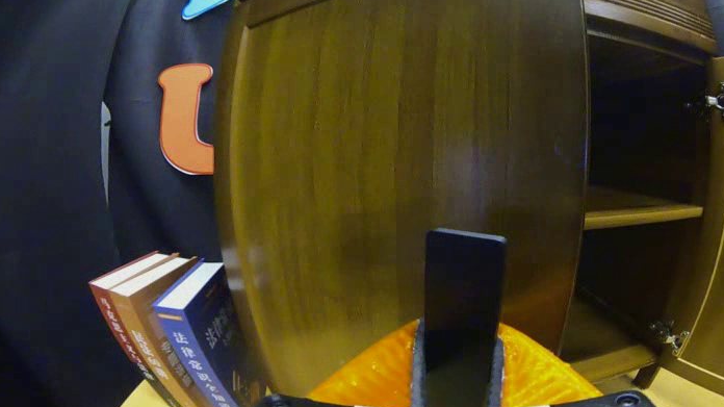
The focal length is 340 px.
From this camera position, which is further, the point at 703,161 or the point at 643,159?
the point at 643,159

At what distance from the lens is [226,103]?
0.237 metres

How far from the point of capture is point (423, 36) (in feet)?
0.439

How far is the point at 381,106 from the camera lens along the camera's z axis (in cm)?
15.3

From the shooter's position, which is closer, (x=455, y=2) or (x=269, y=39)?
(x=455, y=2)

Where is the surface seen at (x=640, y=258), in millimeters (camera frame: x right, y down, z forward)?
(424, 114, 381)

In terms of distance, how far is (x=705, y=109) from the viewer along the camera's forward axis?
0.213m

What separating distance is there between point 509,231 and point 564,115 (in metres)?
0.060

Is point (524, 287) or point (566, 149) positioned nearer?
point (566, 149)

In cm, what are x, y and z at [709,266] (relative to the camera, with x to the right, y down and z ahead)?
(39.8, 10.5, 22.5)

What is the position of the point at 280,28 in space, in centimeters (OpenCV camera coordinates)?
(-6.4, -12.9, 19.4)

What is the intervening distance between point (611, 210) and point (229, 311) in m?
0.484

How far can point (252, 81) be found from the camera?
0.218m

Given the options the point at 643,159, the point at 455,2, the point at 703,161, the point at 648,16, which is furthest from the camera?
the point at 643,159

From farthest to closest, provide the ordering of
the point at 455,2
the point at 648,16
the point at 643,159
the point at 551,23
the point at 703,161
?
1. the point at 643,159
2. the point at 703,161
3. the point at 648,16
4. the point at 455,2
5. the point at 551,23

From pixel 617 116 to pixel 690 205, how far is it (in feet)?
0.813

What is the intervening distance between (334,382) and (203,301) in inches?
11.86

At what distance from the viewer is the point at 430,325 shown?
11.2cm

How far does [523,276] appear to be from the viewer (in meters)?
0.128

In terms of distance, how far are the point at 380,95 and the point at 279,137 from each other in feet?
0.282

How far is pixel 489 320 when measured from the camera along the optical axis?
0.330 ft

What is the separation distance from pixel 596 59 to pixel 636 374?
0.577m

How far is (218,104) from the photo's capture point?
0.801 feet
